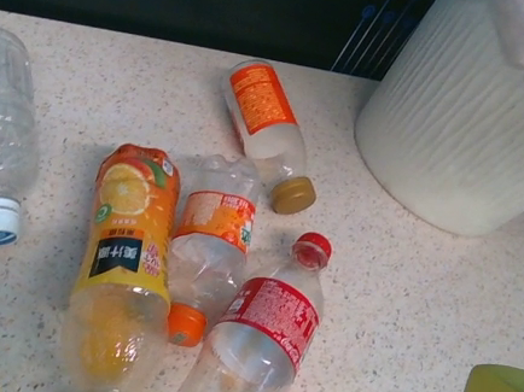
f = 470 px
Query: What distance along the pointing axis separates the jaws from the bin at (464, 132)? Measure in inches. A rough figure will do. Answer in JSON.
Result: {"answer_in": 14}
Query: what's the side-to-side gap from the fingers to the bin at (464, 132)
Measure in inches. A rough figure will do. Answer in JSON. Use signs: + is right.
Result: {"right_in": 9}
